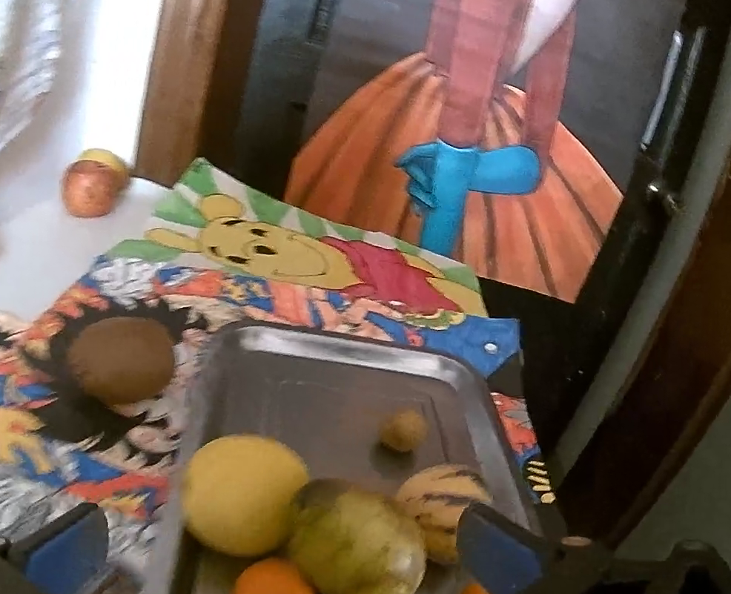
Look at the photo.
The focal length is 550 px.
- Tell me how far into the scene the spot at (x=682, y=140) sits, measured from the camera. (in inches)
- Maybe 36.7 in.
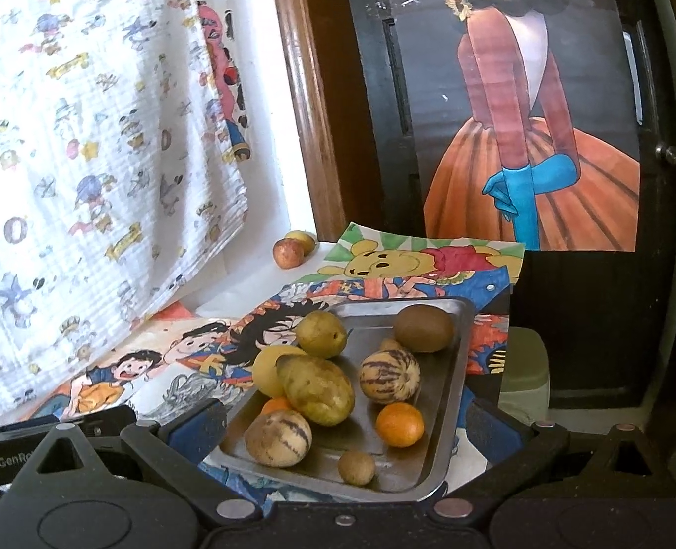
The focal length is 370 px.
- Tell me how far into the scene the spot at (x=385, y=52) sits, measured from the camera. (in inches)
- Maybe 32.3 in.
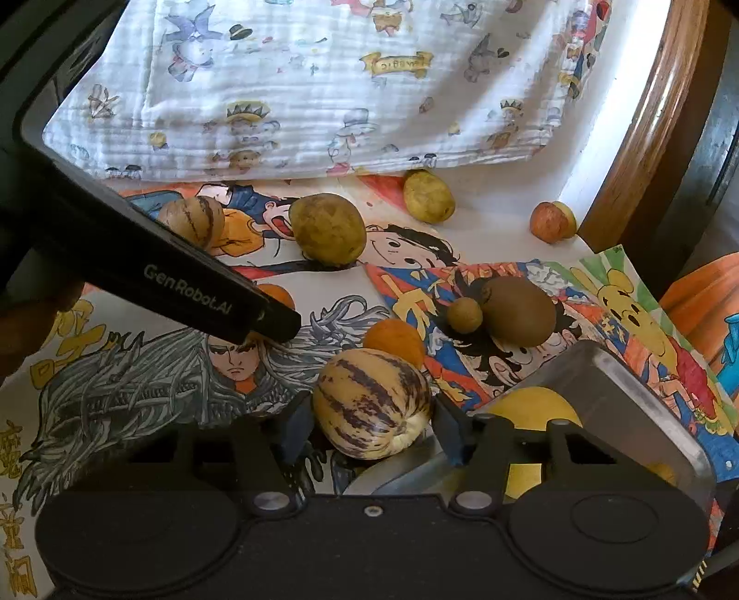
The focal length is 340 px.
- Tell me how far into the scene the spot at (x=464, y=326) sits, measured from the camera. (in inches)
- Maybe 9.4 in.
